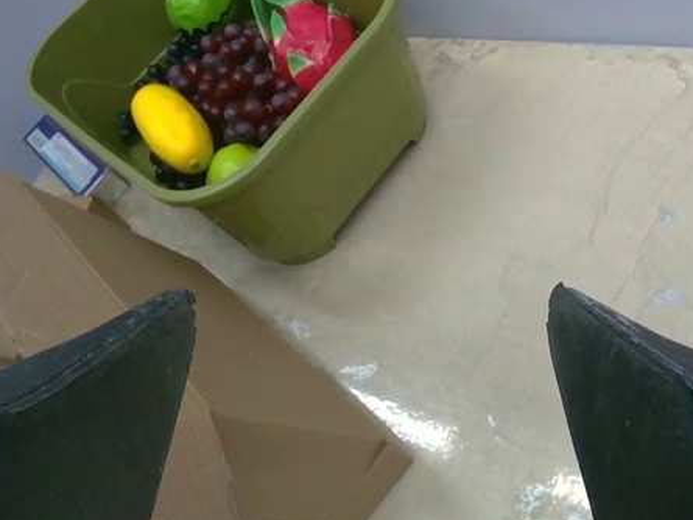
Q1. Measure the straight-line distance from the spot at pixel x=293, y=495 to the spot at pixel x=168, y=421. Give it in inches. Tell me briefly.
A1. 9.5 in

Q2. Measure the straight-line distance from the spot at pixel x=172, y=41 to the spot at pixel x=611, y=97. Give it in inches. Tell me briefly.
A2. 20.0 in

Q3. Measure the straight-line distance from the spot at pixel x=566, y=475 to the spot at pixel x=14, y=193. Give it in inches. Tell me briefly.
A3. 16.3 in

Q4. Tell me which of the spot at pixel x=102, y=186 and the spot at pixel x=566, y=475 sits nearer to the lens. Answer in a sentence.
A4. It looks like the spot at pixel x=566, y=475 is nearer.

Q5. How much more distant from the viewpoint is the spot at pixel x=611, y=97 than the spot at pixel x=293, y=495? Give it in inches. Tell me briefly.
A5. 7.4 in farther.

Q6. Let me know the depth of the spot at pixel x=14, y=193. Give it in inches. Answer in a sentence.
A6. The depth is 15.7 in.

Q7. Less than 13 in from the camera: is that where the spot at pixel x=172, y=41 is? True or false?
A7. false

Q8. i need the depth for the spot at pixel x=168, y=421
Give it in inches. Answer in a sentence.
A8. It's roughly 5.3 in from the lens.

